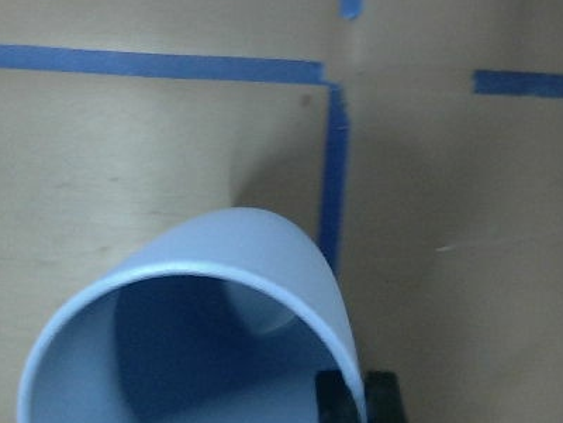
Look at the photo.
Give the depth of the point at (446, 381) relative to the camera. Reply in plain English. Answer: Looks like 12.0 in.
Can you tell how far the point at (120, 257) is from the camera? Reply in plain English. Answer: Maybe 11.8 in.
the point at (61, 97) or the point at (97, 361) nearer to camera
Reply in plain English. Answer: The point at (97, 361).
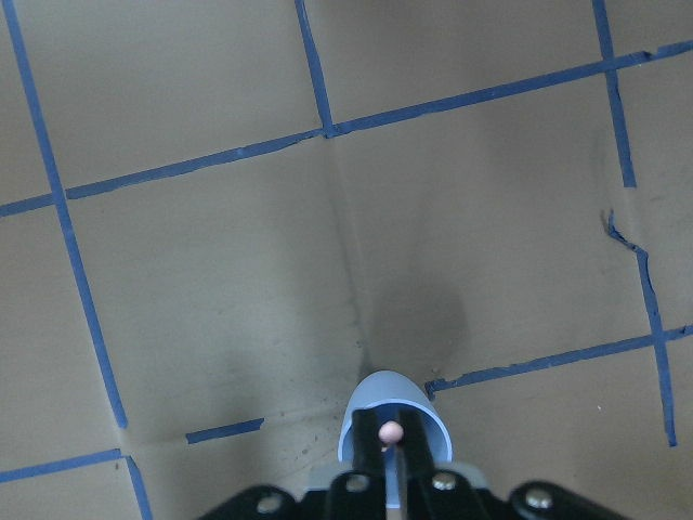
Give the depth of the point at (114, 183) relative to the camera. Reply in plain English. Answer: Looks like 17.2 in.
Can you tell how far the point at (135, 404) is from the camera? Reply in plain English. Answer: Maybe 18.0 in.
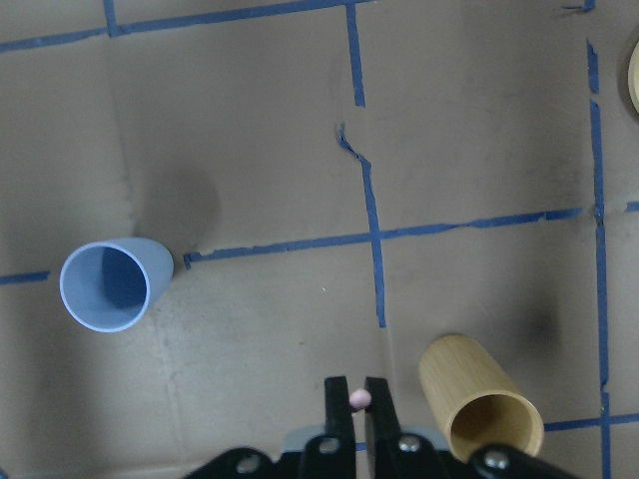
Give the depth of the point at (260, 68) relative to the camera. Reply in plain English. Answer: Looks like 18.4 in.
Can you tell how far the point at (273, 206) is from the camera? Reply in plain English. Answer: Maybe 19.2 in.
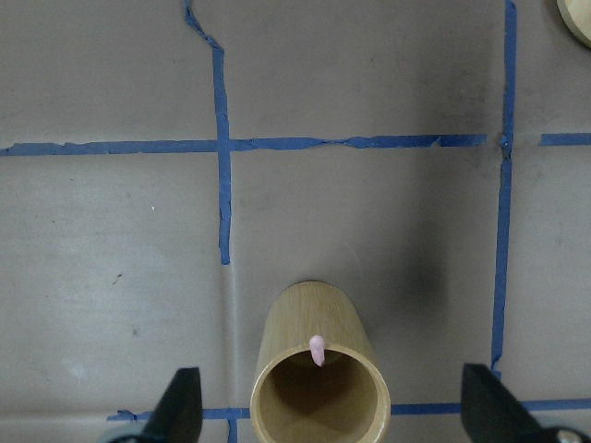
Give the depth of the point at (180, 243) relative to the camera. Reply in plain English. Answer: Looks like 14.3 in.
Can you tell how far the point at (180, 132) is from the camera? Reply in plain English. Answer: Maybe 13.9 in.
